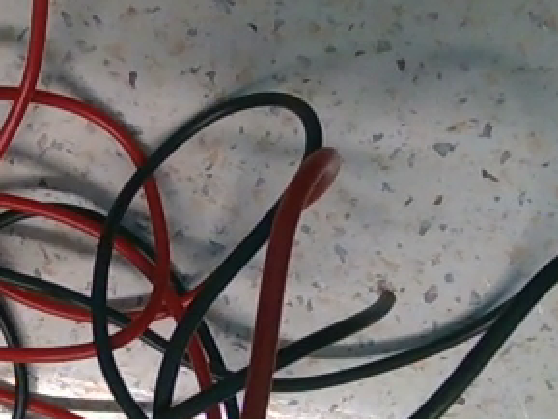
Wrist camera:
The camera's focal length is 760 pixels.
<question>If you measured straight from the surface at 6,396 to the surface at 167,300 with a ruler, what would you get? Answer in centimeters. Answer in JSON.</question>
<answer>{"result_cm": 5.0}</answer>
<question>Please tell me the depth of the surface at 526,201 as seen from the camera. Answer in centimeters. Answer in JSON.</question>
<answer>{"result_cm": 18.1}</answer>
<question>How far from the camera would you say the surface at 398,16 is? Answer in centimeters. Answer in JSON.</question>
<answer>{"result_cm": 17.2}</answer>
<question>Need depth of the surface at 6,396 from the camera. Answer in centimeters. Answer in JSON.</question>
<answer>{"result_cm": 18.3}</answer>
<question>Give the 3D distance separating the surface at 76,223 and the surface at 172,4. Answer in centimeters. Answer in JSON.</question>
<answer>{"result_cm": 5.4}</answer>
